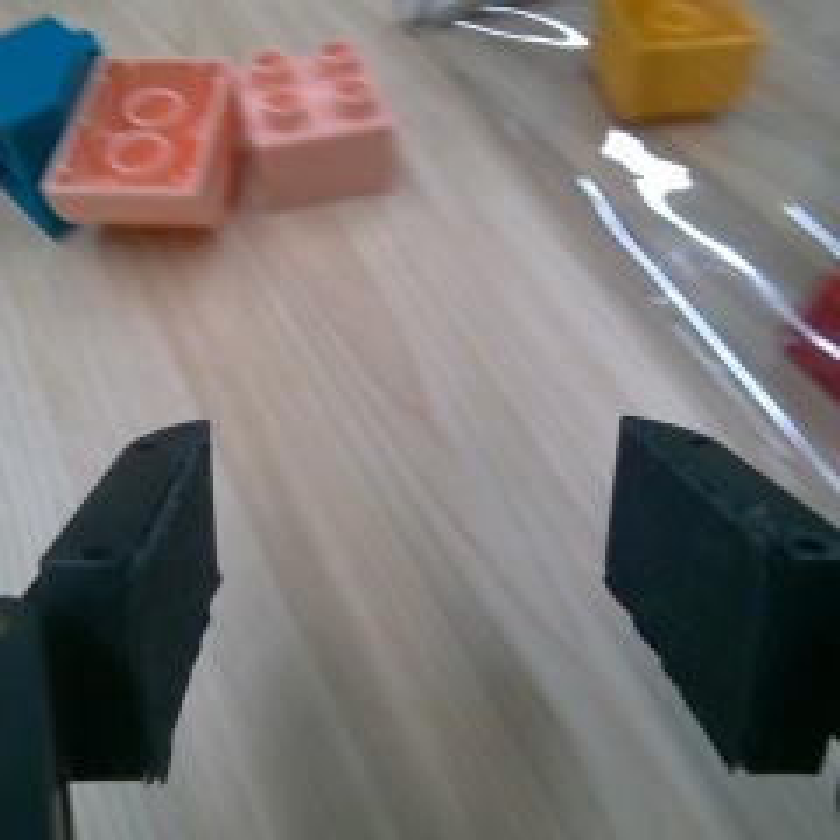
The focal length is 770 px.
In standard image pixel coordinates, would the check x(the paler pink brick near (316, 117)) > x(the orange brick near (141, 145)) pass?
Yes.
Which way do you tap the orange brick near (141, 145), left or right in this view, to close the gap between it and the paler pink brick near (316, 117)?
Right.
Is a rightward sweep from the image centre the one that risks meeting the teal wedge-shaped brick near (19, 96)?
No.
